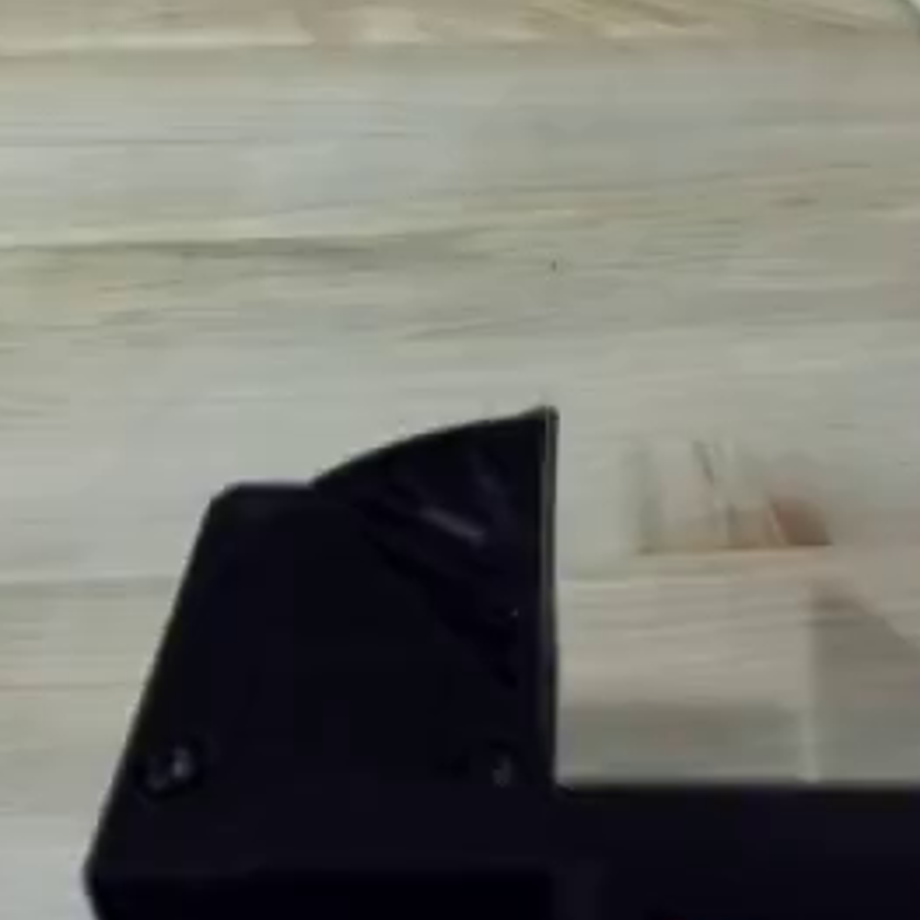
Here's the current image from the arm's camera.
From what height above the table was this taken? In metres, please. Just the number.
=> 0.489
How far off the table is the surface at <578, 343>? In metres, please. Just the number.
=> 0.000
